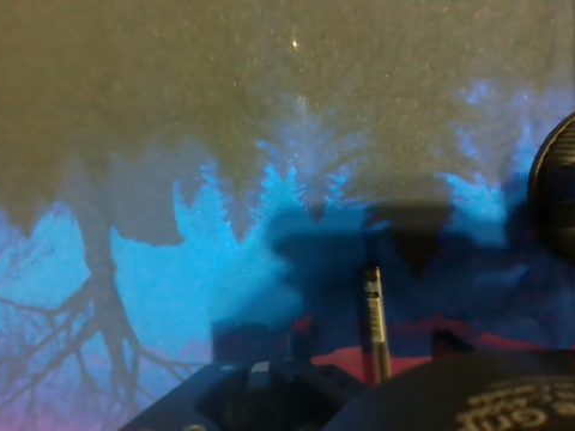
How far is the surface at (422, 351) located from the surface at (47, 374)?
about 192 millimetres
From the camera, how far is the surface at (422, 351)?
about 274 millimetres
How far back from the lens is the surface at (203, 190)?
about 266 millimetres
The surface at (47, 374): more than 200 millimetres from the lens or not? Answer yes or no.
yes
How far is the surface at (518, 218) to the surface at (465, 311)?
about 52 millimetres
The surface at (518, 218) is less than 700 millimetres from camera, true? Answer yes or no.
yes
